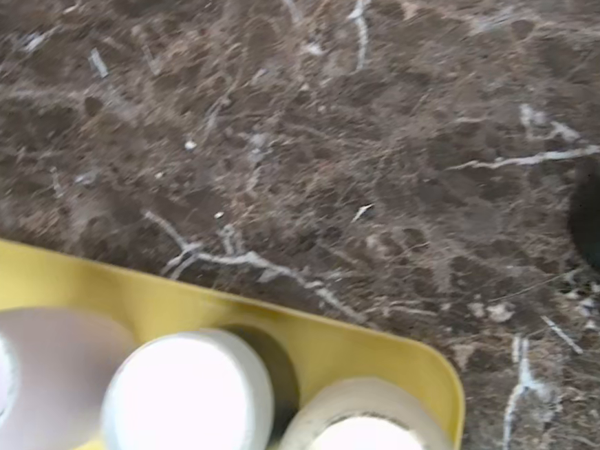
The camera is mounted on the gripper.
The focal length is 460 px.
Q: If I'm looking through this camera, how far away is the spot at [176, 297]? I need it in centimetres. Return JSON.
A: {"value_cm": 31}
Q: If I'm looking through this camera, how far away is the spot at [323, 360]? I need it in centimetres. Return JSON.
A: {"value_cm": 30}
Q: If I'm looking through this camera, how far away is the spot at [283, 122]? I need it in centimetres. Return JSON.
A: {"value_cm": 35}
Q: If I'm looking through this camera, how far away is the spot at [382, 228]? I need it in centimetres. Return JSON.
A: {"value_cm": 32}
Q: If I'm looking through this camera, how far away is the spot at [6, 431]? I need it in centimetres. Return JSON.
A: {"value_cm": 21}
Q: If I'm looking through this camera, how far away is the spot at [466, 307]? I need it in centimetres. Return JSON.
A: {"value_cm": 30}
